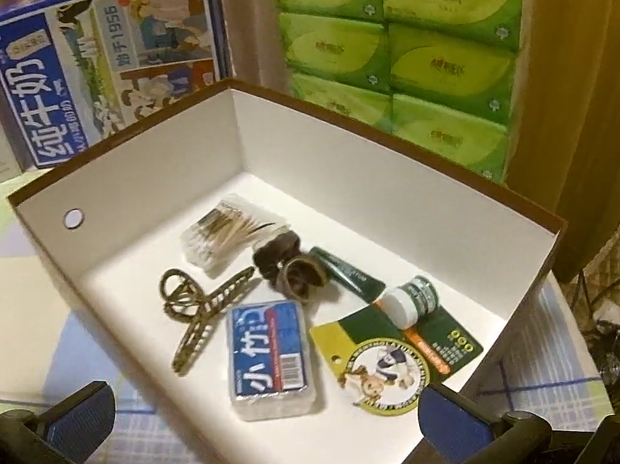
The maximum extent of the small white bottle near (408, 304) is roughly 4 centimetres.
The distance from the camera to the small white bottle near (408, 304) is 34 centimetres.
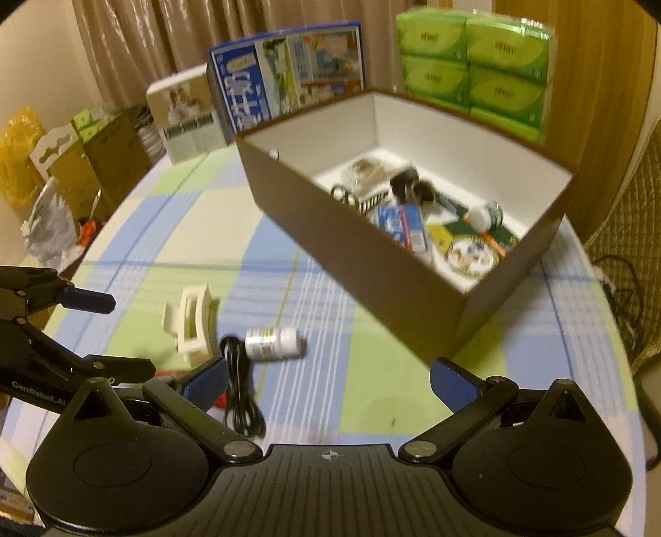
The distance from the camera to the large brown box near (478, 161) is 35 centimetres.
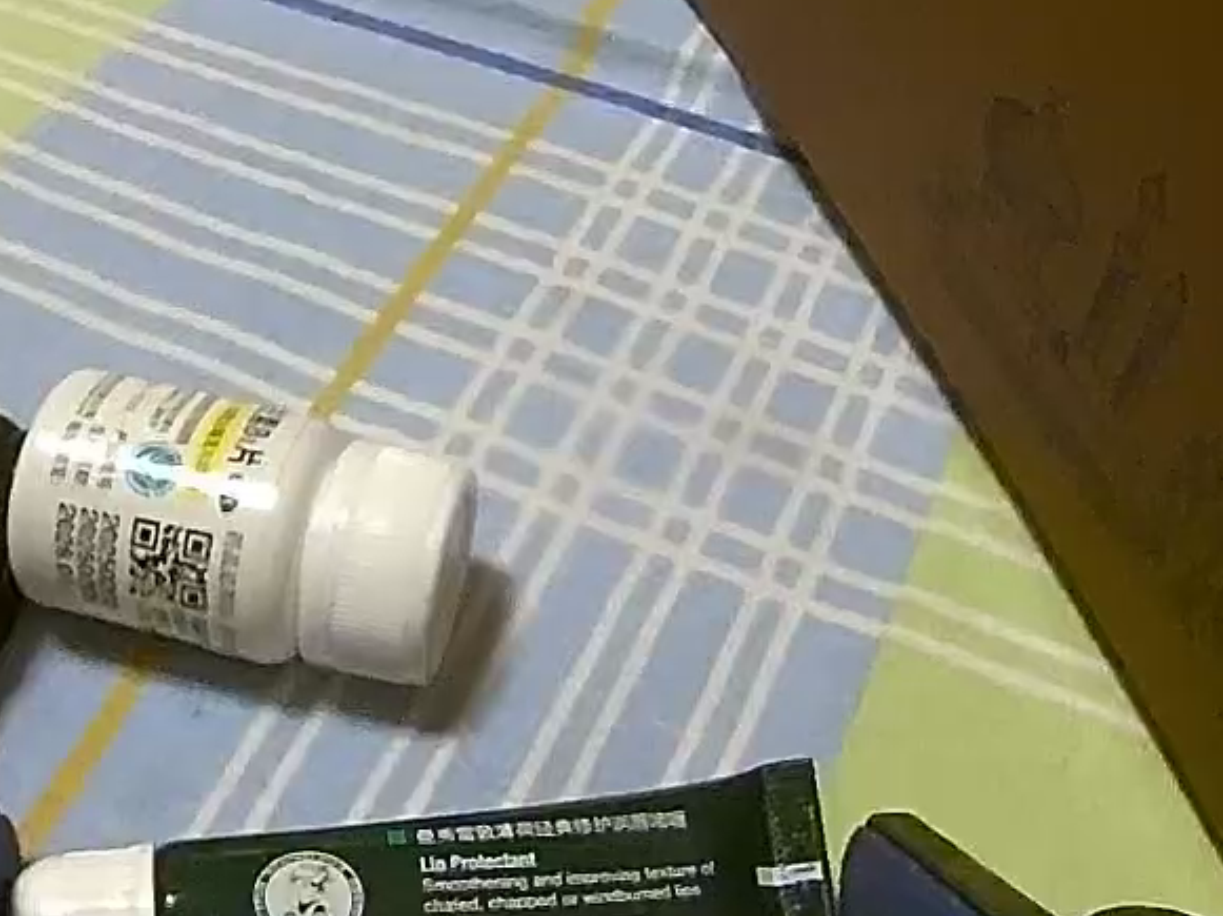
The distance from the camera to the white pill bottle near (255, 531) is 16 centimetres.
